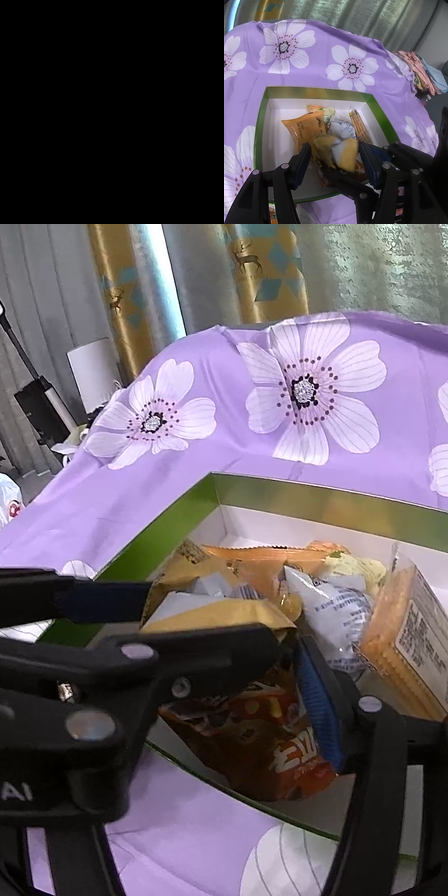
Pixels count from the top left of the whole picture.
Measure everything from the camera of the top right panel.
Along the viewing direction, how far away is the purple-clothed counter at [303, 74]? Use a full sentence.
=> In this image, the depth of the purple-clothed counter at [303, 74] is roughly 14.7 inches.
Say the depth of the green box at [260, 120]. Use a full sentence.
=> The photo places the green box at [260, 120] at a depth of 5.3 inches.
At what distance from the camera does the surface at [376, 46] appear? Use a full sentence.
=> The camera's distance to the surface at [376, 46] comes out to 15.3 inches.
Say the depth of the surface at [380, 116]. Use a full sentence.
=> The z-distance from the camera to the surface at [380, 116] is 10.0 inches.
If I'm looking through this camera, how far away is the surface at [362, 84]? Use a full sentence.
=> The camera's distance to the surface at [362, 84] comes out to 17.1 inches.
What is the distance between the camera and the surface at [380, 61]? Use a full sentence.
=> Along the camera's viewing axis, the surface at [380, 61] is 17.2 inches out.
